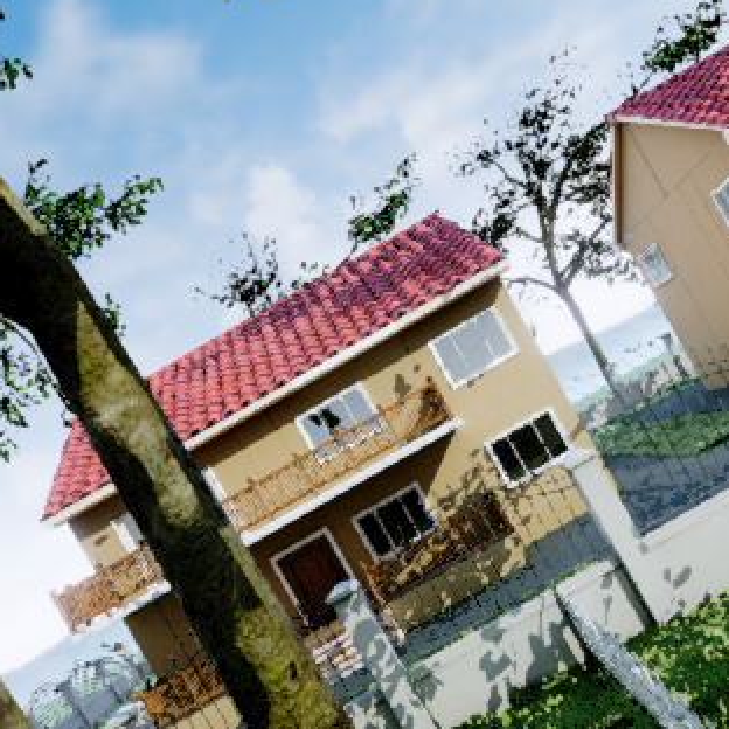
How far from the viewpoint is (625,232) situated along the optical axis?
29.3 meters

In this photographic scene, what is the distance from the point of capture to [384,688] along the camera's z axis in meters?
8.82

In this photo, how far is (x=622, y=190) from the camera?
27.8m

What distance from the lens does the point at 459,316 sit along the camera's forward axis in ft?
64.9

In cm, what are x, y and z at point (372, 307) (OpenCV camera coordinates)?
(26, -140, 2038)

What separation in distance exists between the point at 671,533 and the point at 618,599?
106 centimetres

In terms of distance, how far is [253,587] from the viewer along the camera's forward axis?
5.89 meters

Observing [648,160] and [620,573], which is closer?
[620,573]

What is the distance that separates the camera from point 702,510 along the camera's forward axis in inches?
353

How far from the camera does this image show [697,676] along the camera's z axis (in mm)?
6956

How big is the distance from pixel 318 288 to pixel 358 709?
16589 millimetres

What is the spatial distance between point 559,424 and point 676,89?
38.1ft

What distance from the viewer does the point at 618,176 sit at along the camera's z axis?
27.3 metres

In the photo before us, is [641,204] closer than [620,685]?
No

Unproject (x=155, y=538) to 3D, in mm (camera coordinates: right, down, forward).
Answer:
(-1660, 1416, 5936)

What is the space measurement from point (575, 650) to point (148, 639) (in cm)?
1378

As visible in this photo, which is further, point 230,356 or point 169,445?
point 230,356

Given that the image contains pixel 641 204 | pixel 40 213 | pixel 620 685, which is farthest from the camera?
pixel 40 213

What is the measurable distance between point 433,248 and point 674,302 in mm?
11263

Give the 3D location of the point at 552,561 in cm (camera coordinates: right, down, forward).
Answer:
(413, 436, 1571)

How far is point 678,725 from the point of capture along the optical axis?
5.08m

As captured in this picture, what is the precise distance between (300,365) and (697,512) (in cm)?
1208

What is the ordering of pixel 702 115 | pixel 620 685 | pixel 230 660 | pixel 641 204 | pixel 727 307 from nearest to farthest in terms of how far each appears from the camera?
pixel 230 660 → pixel 620 685 → pixel 702 115 → pixel 727 307 → pixel 641 204
